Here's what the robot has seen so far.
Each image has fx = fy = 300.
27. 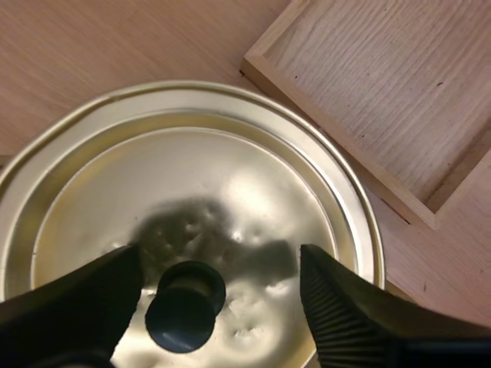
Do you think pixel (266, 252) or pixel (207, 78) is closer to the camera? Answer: In this photo, of pixel (266, 252) and pixel (207, 78), the one closer to the camera is pixel (266, 252).
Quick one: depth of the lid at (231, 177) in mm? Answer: The depth of the lid at (231, 177) is 127 millimeters.
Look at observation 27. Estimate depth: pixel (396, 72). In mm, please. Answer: The image puts pixel (396, 72) at a depth of 194 millimeters.
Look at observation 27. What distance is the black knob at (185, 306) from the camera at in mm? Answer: Judging by eye, the black knob at (185, 306) is 98 millimeters from the camera.
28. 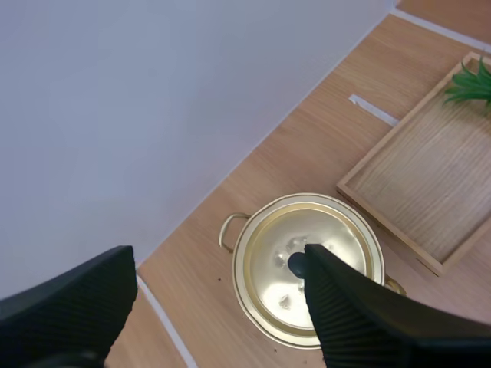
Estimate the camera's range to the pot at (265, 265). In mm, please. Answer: The camera is separated from the pot at (265, 265) by 353 millimeters.
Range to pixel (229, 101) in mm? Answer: The z-distance from the camera to pixel (229, 101) is 386 millimeters.
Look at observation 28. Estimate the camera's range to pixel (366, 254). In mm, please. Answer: Pixel (366, 254) has a depth from the camera of 319 millimeters.
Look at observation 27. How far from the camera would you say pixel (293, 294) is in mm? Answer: The scene depth at pixel (293, 294) is 132 millimeters.
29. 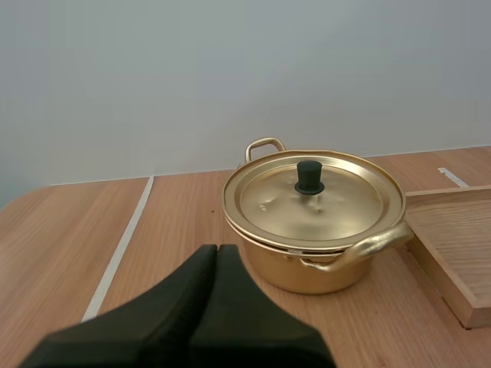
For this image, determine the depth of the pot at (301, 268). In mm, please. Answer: The z-distance from the camera to the pot at (301, 268) is 242 millimeters.
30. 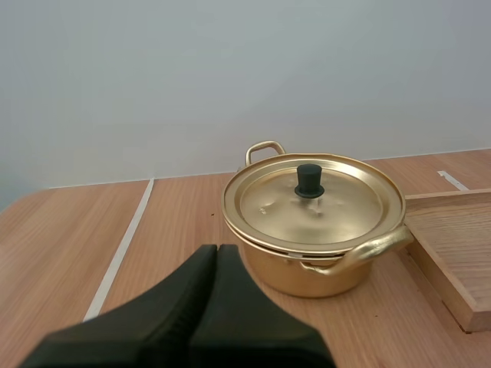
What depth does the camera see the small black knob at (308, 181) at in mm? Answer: The small black knob at (308, 181) is at a depth of 272 millimeters.
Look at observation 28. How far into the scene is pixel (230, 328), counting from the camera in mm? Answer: Relative to the camera, pixel (230, 328) sits at a depth of 412 millimeters.
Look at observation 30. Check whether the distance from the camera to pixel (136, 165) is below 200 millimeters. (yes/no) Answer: no
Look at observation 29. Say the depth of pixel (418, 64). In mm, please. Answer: The depth of pixel (418, 64) is 427 millimeters.
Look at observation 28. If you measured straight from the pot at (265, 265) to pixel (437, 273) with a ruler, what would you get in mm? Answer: Pixel (437, 273) lies at a distance from the pot at (265, 265) of about 199 millimeters.
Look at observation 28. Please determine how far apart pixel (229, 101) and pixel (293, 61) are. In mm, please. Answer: The vector from pixel (229, 101) to pixel (293, 61) has a length of 115 millimeters.
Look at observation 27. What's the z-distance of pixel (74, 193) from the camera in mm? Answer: The distance from the camera to pixel (74, 193) is 122 millimeters.
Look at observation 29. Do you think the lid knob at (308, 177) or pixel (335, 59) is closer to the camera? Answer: In the comparison between the lid knob at (308, 177) and pixel (335, 59), the closer to the camera is the lid knob at (308, 177).
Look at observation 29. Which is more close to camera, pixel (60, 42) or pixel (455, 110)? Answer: Of pixel (455, 110) and pixel (60, 42), the one nearer the lens is pixel (60, 42).
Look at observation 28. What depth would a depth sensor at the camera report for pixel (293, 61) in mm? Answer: Measured from the camera, pixel (293, 61) is 419 millimeters away.
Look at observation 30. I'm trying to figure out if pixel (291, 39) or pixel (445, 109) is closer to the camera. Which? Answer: Between pixel (291, 39) and pixel (445, 109), the one more in the foreground is pixel (291, 39).
